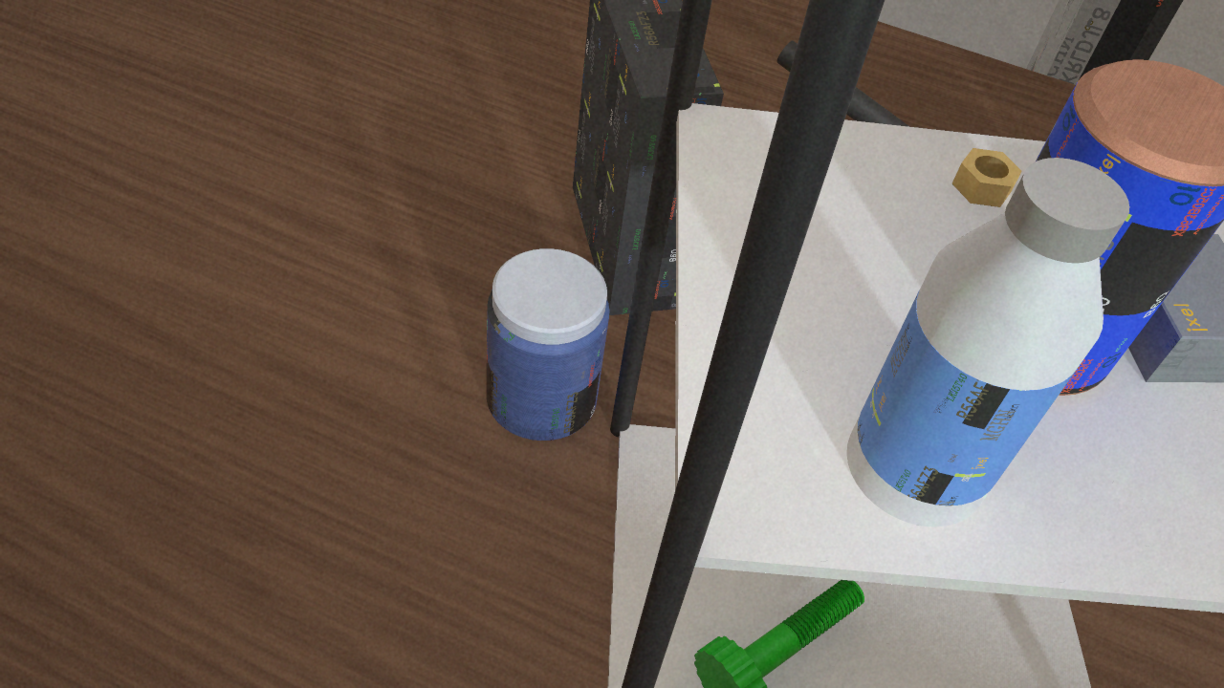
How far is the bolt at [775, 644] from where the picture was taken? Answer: 614 mm
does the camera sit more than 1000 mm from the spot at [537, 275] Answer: no
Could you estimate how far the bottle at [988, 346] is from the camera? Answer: 310 mm
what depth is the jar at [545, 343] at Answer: 656 mm
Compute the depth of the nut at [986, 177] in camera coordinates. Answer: 495 mm
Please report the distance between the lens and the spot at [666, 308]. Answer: 830 mm
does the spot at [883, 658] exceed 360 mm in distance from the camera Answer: yes
